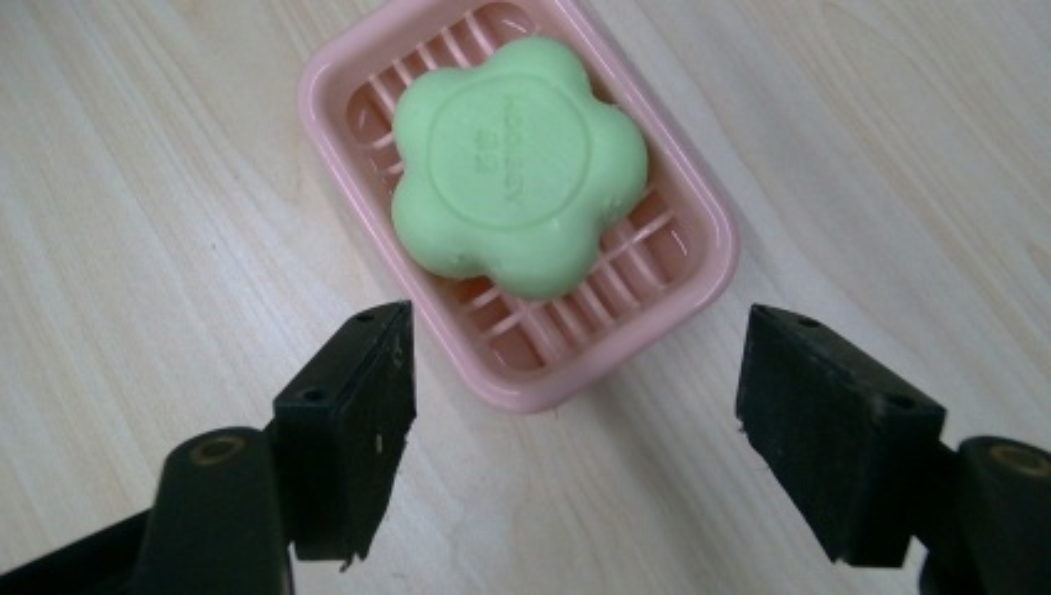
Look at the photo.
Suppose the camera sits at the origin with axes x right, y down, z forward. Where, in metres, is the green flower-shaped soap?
(0.000, -0.033, 0.125)
